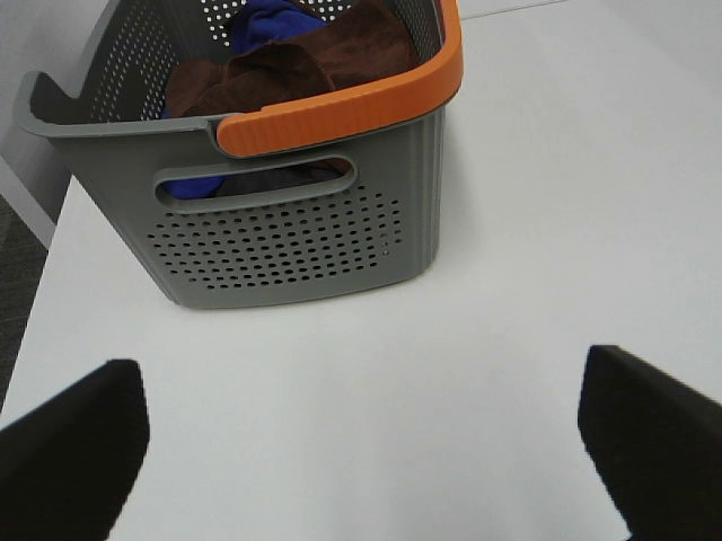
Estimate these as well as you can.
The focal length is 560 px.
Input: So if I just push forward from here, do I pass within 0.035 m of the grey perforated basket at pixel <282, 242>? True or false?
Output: False
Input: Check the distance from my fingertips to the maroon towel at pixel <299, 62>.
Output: 0.429 m
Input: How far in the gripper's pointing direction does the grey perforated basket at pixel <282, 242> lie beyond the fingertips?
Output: 0.252 m
